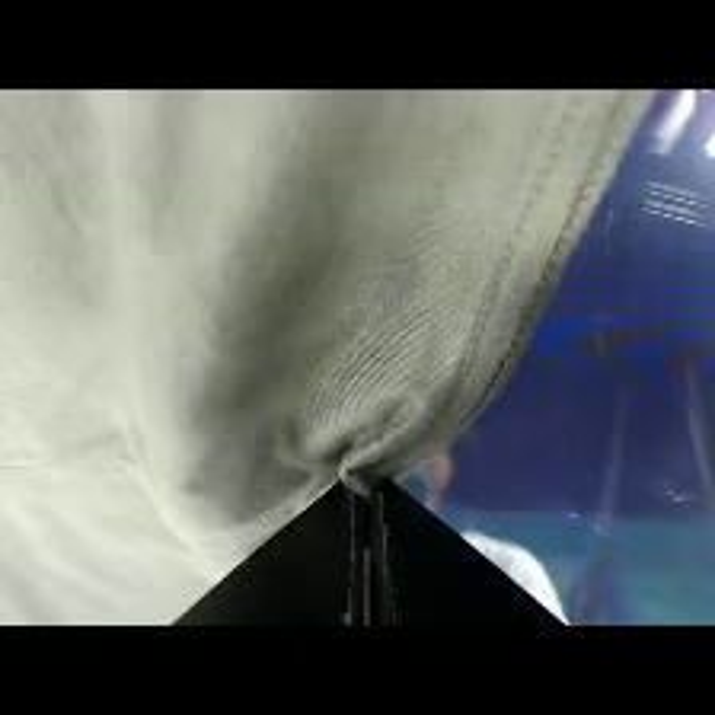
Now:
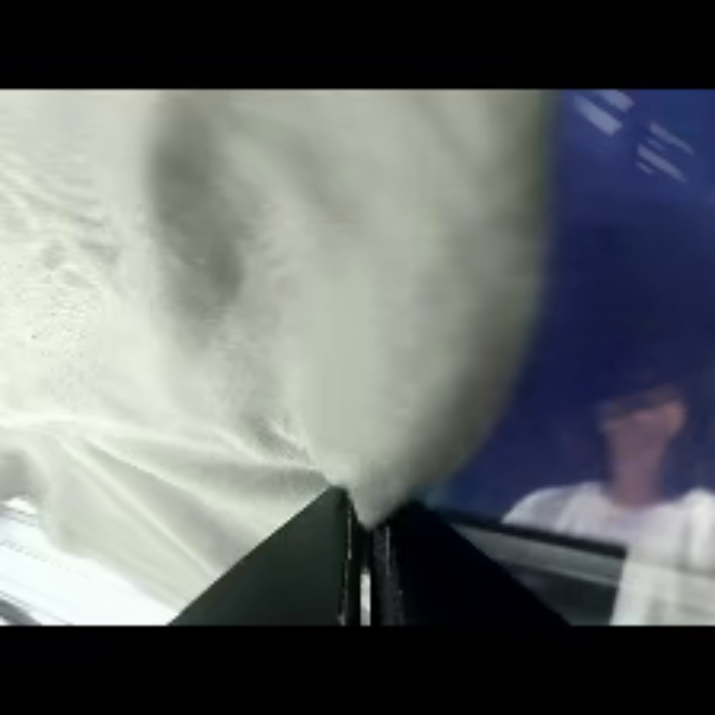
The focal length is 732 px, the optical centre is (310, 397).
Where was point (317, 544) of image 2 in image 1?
on the gripper
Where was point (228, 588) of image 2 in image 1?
on the gripper
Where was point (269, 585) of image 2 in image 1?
on the gripper
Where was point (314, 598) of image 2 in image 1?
on the gripper
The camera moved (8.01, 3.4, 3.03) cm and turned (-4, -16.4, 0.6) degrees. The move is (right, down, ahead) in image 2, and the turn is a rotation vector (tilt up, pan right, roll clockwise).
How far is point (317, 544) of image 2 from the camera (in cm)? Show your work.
Match in image 1: it moves with the camera, so can't triangulate
Depth by eye ~ 13.1 cm
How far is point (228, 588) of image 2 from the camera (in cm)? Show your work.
Match in image 1: it moves with the camera, so can't triangulate
Depth by eye ~ 11.3 cm
